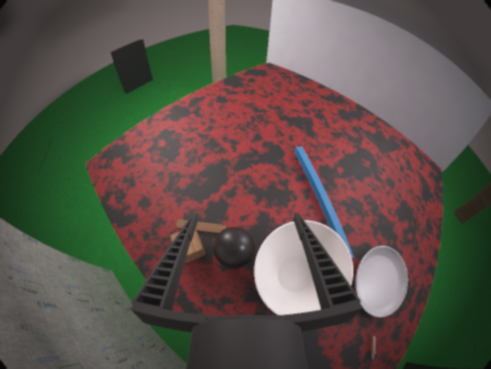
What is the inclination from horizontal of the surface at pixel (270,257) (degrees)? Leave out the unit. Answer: 55
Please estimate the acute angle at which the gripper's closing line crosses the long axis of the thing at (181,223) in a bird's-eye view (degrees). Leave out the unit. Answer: 5
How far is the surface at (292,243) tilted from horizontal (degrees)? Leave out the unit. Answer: 54
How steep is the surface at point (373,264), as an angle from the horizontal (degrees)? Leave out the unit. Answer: 0
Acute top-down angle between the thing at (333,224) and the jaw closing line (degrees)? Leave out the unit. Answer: 77
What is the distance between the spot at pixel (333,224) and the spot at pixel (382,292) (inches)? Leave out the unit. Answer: 7.3
